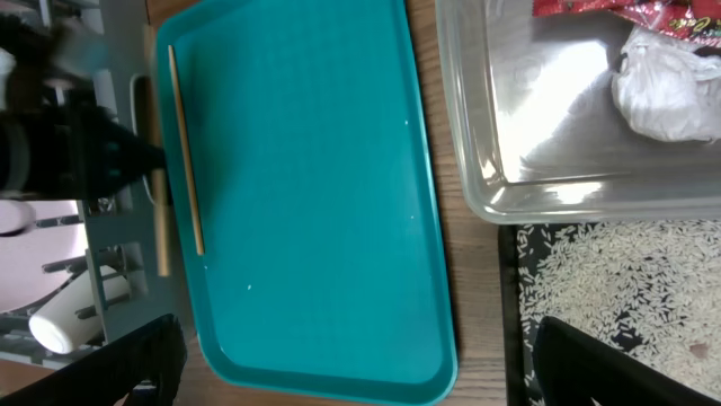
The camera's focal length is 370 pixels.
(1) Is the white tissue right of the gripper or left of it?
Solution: right
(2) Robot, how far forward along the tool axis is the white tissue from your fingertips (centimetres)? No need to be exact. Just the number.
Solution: 14
